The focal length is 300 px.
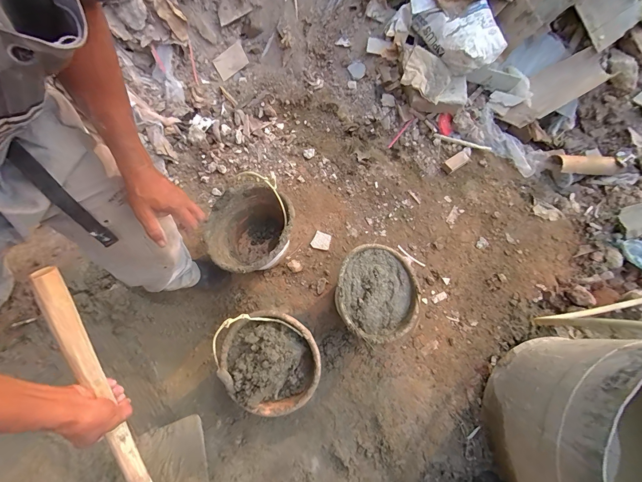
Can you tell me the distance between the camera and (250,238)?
1.074 m

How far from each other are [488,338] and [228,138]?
122.9 cm

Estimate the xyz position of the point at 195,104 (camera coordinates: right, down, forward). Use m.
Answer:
(-0.505, -0.548, 1.221)

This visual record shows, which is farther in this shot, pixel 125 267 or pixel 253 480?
pixel 253 480

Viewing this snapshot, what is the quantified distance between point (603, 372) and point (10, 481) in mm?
1542

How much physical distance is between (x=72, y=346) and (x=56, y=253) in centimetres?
82.6

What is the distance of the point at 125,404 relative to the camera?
1.593ft

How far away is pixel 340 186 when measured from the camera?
4.004 ft

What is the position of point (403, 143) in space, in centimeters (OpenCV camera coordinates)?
(35.9, -42.2, 131.3)

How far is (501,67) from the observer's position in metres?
1.320

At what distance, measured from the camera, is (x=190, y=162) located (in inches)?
46.36

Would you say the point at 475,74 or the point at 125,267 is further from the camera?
the point at 475,74

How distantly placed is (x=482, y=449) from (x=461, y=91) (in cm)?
128.9

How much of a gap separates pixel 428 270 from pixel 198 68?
1.246 metres

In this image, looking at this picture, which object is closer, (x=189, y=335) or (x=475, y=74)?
(x=189, y=335)

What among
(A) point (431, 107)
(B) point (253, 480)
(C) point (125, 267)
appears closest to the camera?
(C) point (125, 267)

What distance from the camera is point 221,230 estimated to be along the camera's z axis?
992 mm

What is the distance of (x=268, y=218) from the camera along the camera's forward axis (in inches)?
42.27

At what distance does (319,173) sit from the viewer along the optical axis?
1.228 metres

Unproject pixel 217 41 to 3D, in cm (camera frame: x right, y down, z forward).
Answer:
(-43.1, -83.3, 126.6)

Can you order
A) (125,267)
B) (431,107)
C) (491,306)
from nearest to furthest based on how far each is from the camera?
(125,267) < (491,306) < (431,107)

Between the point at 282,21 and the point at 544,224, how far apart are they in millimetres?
1372

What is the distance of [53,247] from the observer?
1021mm
